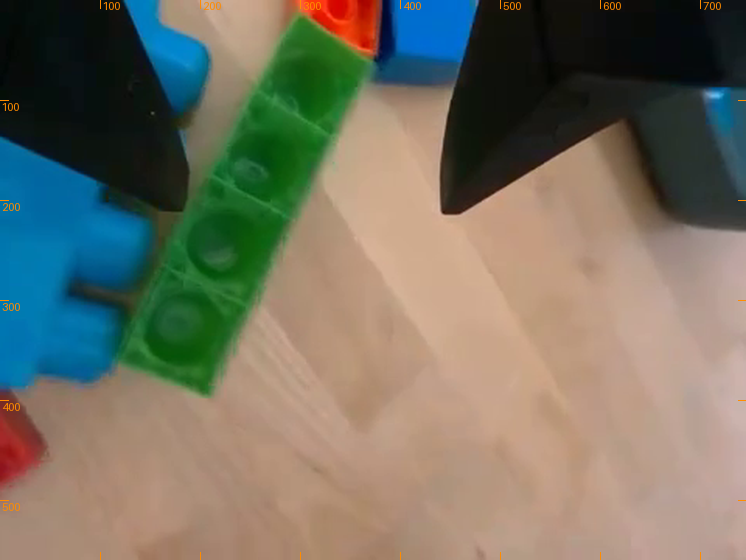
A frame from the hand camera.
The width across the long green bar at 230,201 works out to 1.2 in.
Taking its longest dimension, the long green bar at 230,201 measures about 5.0 in.
